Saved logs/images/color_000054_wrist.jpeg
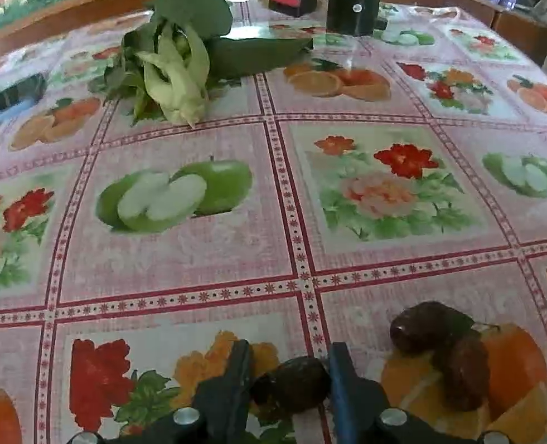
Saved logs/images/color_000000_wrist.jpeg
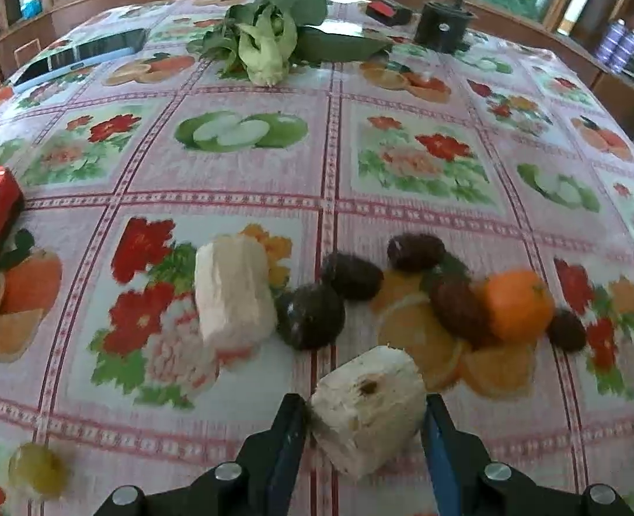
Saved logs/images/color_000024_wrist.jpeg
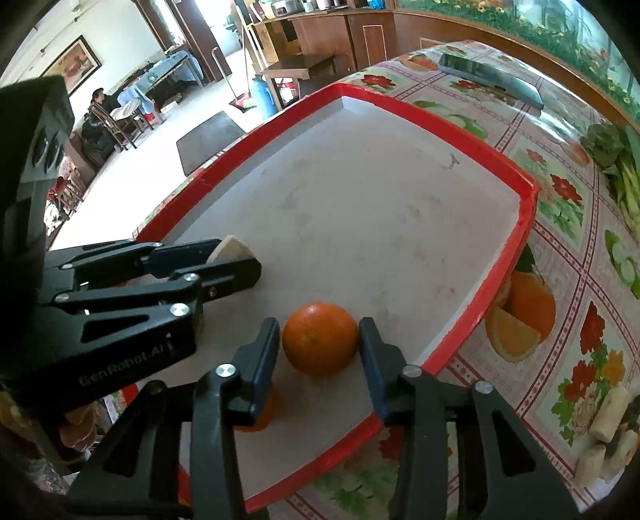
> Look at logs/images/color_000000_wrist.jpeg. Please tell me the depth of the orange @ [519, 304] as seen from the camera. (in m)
Depth: 0.131m.
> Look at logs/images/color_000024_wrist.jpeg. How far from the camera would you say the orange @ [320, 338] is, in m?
Around 0.099m.
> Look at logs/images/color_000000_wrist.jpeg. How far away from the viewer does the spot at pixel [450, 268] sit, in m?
It's roughly 0.168m from the lens.
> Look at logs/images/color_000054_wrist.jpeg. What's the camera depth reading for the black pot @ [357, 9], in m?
The camera is 0.316m from the black pot @ [357, 9].
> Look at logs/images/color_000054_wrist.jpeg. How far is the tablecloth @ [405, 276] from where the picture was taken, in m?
Close to 0.143m.
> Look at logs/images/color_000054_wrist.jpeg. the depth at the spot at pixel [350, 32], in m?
It's roughly 0.339m from the lens.
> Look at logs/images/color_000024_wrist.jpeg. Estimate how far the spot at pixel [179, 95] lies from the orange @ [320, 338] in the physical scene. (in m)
Around 4.061m.
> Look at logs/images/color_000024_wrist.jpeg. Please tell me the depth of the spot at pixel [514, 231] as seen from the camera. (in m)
I'd say 0.115m.
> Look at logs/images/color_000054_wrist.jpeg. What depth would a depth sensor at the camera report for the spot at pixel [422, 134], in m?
Its depth is about 0.213m.
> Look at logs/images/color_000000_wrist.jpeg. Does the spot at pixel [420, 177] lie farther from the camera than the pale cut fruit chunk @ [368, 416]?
Yes
